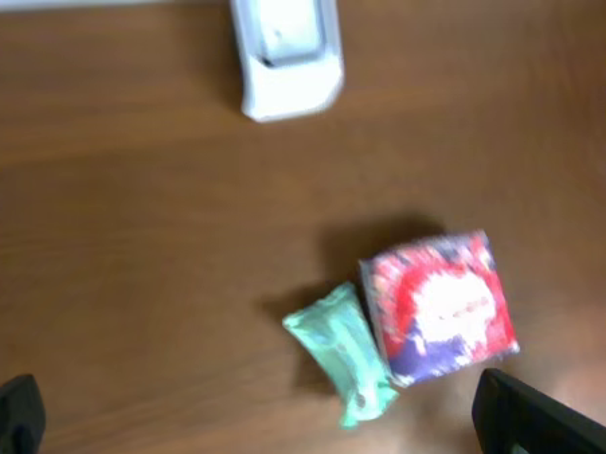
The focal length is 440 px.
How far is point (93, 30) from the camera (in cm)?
42.4
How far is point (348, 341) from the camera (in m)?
0.406
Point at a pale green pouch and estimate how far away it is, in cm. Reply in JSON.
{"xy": [328, 327], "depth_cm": 40.9}
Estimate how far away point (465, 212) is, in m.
0.491
